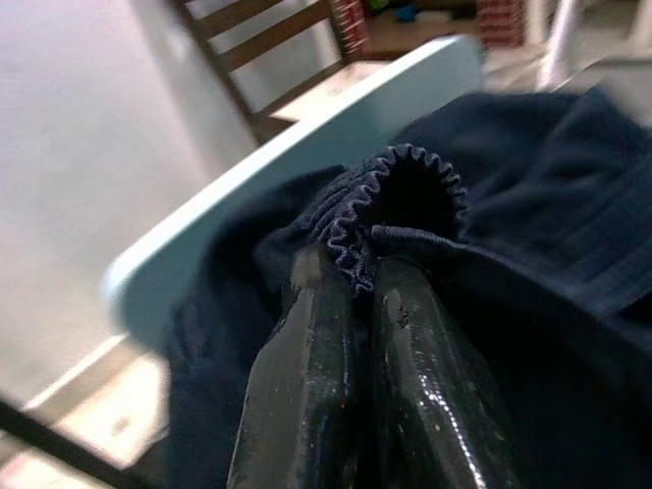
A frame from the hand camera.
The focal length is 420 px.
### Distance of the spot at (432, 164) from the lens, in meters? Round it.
0.09 m.

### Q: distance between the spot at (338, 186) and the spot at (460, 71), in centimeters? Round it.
Roughly 34 cm in a straight line.

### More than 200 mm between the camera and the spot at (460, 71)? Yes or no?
Yes

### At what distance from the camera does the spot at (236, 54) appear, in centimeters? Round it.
About 92 cm.

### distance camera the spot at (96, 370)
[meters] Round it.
Its depth is about 1.00 m.

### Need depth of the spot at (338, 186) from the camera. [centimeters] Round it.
The spot at (338, 186) sits about 10 cm away.

